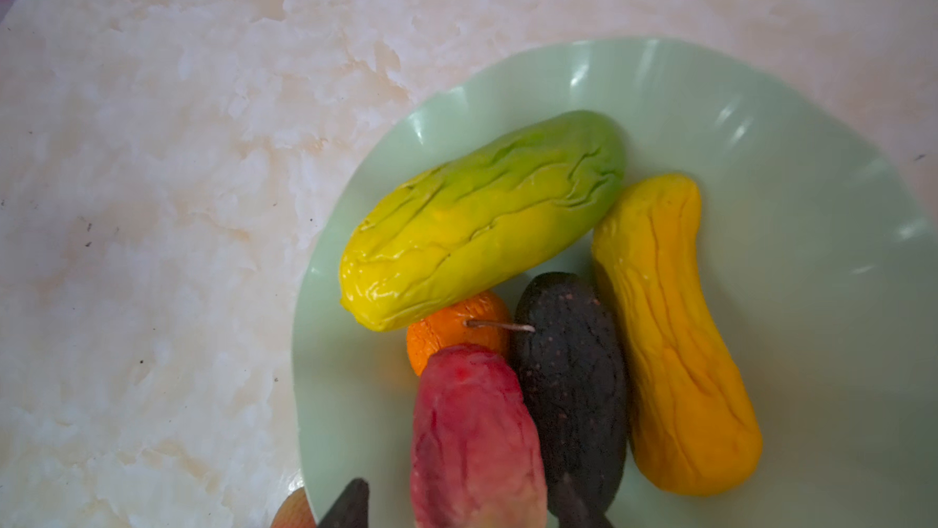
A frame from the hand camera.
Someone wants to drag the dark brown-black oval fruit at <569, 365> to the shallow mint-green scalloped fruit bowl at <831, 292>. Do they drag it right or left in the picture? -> Right.
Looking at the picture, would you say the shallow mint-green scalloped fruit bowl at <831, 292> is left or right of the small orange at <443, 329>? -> Right.
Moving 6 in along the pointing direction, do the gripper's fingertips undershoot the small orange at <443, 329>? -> No.
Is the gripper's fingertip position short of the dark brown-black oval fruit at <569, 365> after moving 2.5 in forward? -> No.
